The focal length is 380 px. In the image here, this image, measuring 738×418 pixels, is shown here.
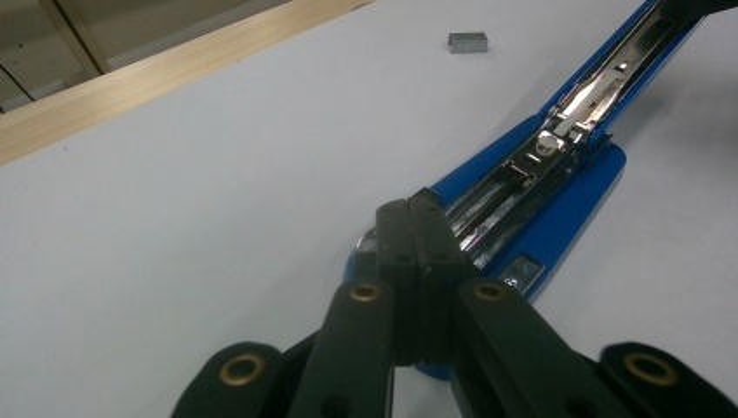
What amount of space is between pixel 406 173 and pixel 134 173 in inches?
5.23

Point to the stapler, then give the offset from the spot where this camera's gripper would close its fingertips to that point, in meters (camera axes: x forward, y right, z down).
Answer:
(531, 175), offset (0.021, 0.048, -0.020)

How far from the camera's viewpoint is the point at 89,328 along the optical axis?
0.440 feet

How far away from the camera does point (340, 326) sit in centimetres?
6.4

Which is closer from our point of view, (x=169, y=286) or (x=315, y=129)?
(x=169, y=286)

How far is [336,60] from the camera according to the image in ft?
0.810

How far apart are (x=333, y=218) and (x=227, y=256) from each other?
4.6cm

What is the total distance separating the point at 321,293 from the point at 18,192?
15.8 centimetres

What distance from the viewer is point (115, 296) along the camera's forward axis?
5.58 inches

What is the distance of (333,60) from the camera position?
0.247 meters

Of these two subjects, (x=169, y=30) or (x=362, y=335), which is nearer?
(x=362, y=335)

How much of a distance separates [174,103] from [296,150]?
0.293ft

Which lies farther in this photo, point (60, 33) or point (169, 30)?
point (169, 30)

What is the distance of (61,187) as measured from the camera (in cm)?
17.9

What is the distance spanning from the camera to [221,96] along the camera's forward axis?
0.736ft

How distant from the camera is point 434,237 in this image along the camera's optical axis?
0.088 metres

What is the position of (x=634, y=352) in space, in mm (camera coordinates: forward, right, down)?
(60, 43, 23)

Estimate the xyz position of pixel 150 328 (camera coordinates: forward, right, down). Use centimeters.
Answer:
(13.3, -7.8, 4.2)
